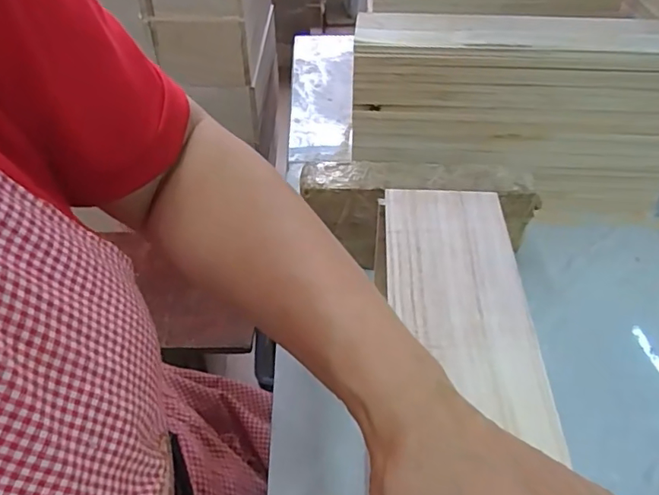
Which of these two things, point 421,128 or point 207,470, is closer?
point 207,470

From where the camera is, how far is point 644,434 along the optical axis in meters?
0.395

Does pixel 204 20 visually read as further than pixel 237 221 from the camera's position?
Yes

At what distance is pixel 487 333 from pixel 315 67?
68.2 cm

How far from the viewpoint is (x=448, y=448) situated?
0.204 meters

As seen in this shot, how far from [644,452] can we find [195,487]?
32.8 centimetres

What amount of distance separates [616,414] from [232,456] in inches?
11.97

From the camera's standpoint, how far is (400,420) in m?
0.210

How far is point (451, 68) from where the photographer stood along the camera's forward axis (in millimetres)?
501

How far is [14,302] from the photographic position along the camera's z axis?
0.582ft

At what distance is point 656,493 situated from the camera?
0.362 m

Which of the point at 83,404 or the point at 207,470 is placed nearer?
the point at 83,404

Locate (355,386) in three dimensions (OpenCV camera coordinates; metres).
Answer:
(0.011, 0.060, 0.223)

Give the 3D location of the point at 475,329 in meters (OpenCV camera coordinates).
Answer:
(0.088, 0.050, 0.315)

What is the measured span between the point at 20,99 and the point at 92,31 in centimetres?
5.0

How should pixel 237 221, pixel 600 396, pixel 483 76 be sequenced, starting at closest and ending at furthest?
pixel 237 221 < pixel 600 396 < pixel 483 76

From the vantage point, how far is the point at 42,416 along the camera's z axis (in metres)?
0.176

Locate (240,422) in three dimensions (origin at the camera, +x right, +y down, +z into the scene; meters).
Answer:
(-0.078, 0.154, 0.457)

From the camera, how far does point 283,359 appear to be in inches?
18.04

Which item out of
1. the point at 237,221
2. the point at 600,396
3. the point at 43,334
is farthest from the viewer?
the point at 600,396

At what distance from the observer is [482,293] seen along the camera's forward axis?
33.7 cm

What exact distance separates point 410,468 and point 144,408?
0.372 feet

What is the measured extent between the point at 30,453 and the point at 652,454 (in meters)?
0.407
